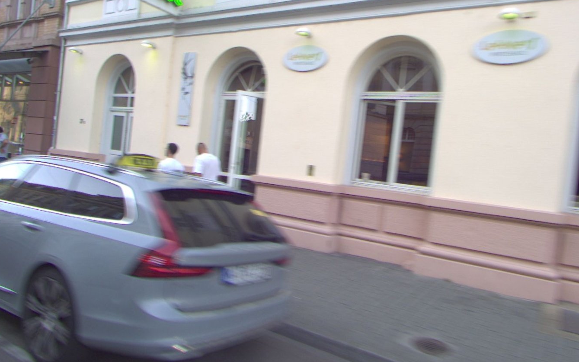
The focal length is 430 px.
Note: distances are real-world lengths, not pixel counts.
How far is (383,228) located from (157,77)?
653 cm

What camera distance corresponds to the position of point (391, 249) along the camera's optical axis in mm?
7209

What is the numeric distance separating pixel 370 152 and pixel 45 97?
12024mm

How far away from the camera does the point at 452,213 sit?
6.49 metres

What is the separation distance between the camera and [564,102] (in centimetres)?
567

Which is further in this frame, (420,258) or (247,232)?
(420,258)

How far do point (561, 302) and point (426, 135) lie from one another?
880cm

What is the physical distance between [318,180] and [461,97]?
2.84m

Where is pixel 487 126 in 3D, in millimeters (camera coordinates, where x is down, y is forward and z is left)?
(-786, 6249, -2970)

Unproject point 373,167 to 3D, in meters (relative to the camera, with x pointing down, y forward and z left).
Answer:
(-0.57, 18.36, -3.67)

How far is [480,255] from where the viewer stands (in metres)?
6.20

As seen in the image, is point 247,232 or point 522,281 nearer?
point 247,232

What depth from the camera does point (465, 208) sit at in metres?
6.31

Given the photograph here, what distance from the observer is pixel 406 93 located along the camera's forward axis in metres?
7.49

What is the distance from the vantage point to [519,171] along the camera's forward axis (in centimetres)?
599

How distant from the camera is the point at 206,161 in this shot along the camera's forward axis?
7.56 metres

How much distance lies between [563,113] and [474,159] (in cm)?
131

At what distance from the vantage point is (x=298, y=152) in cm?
818

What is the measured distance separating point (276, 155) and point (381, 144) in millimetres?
10773

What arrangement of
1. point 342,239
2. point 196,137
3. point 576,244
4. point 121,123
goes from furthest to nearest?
point 121,123, point 196,137, point 342,239, point 576,244

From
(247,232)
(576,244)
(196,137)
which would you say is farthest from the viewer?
(196,137)

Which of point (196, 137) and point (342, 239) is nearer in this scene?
point (342, 239)

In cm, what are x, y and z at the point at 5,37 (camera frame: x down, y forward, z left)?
(-464, 1503, 952)
